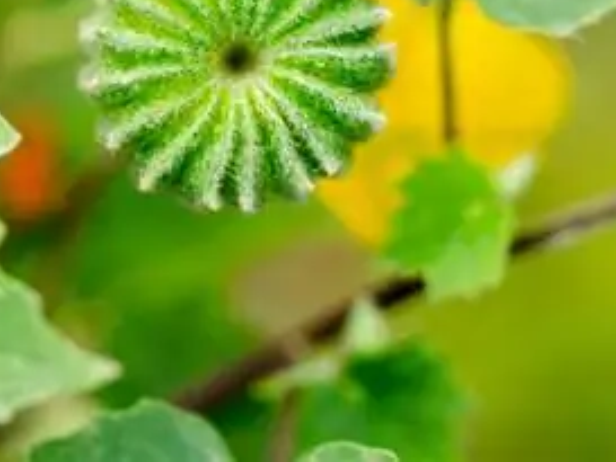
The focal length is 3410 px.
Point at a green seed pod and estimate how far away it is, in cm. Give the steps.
Position in the image: (235, 57)
Edges: (82, 37), (386, 80)
Span in pixels = √((386 - 82)² + (80 - 37)²) = 307 px
True span ≈ 1.9 cm
Depth = focal length × true span / span in pixels = 3410 × 1.9 / 307 = 21.1 cm
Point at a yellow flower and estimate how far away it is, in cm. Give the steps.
Position in the image: (481, 102)
Edges: (332, 212), (524, 32)
Span in pixels = √((524 - 332)² + (212 - 32)²) = 263 px
True span ≈ 2.1 cm
Depth = focal length × true span / span in pixels = 3410 × 2.1 / 263 = 27.2 cm
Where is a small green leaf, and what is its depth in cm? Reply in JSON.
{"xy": [452, 226], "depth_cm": 24.0}
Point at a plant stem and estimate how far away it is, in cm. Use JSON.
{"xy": [522, 246], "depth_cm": 25.0}
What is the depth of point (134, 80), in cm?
21.4
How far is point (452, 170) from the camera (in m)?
0.241
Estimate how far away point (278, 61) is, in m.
0.214
